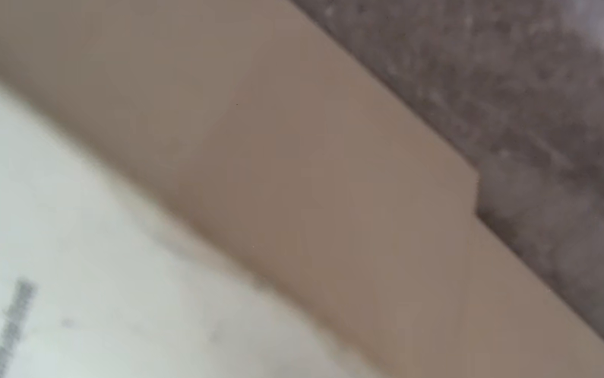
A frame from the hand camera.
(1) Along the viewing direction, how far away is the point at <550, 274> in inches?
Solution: 2.8 inches
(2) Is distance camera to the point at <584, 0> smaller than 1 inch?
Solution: Nope
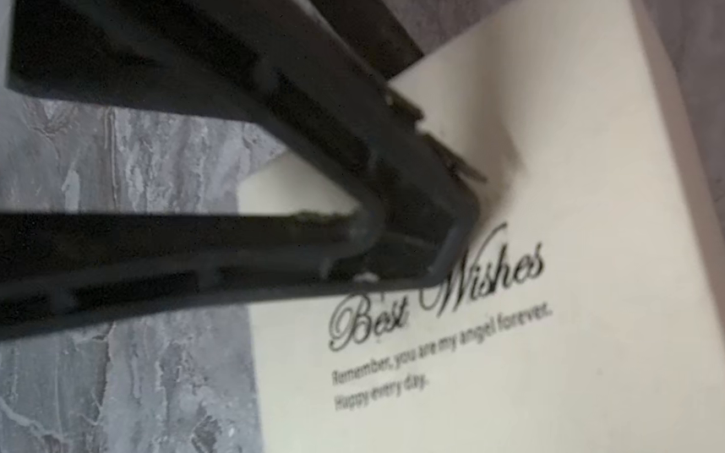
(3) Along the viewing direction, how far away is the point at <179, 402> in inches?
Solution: 7.4 inches
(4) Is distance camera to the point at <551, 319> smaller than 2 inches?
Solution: Nope
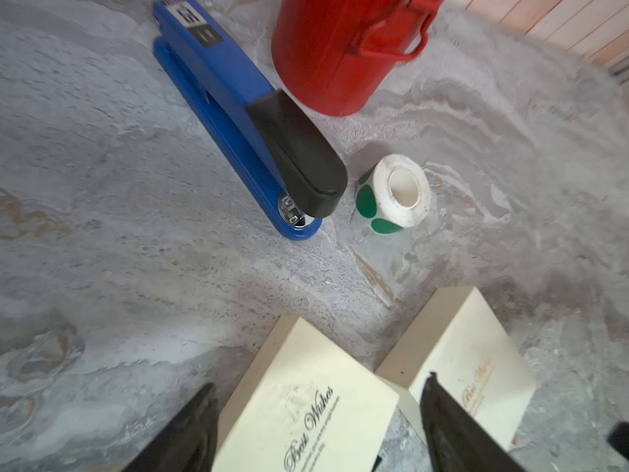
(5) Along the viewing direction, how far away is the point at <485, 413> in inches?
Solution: 6.9 inches
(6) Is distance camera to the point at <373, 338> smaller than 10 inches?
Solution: Yep
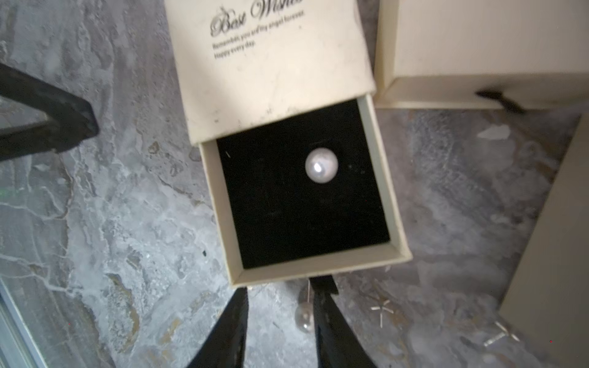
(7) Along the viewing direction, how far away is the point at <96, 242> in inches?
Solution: 5.9 inches
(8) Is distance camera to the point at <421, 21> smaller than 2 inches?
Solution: Nope
